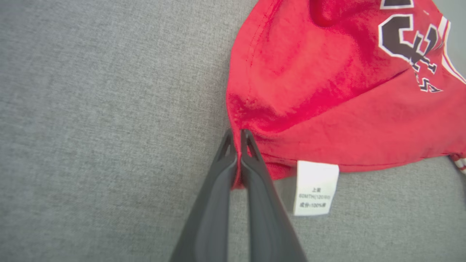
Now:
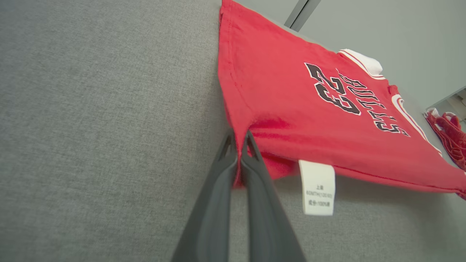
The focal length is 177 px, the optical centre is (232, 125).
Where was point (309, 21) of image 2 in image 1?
out of view
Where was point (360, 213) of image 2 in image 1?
[393, 193]
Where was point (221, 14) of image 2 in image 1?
out of view
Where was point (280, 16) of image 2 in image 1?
out of view
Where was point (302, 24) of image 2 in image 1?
out of view
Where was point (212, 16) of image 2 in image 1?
out of view
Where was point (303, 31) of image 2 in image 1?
out of view
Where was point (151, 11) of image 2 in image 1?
out of view
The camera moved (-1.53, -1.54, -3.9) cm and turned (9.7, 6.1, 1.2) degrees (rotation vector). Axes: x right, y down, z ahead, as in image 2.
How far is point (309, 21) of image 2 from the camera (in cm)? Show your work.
Same point in image 1: out of view, so can't triangulate
Depth by eye ~ 71.9 cm
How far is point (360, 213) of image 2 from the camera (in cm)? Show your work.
Same point in image 1: (393, 193)
Lens distortion: too large to triangulate
Depth by eye ~ 18.6 cm
